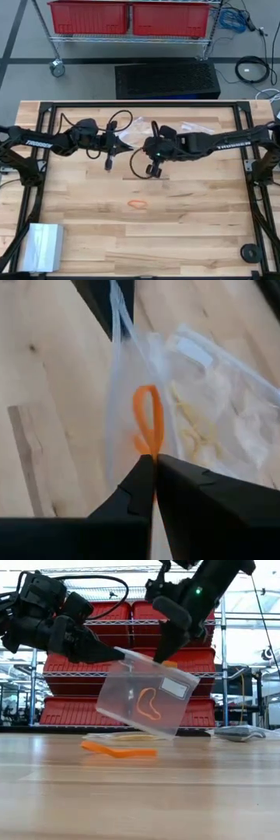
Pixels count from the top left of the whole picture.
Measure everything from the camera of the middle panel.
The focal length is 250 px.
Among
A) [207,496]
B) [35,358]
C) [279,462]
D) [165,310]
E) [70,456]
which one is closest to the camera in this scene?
[207,496]

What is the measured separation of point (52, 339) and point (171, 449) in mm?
172

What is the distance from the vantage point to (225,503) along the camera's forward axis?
2.15 inches

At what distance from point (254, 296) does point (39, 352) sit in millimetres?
299

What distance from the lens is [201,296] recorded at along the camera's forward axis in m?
0.336

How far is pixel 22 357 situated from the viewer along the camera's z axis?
254 millimetres

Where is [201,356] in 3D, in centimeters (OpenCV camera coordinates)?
(7.2, -7.5, 30.2)

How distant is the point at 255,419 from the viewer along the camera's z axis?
0.290 meters

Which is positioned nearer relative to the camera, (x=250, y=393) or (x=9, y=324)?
(x=9, y=324)

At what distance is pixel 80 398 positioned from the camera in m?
0.254

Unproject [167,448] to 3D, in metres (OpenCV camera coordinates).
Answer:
(0.027, 0.029, 0.257)

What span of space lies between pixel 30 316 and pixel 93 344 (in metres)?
0.076

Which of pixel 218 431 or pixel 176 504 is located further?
pixel 218 431

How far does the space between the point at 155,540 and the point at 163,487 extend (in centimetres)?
17.2

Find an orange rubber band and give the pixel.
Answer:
(148, 424)

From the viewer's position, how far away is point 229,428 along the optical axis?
0.915 feet

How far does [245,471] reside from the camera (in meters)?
0.267

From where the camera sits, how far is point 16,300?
27.4cm
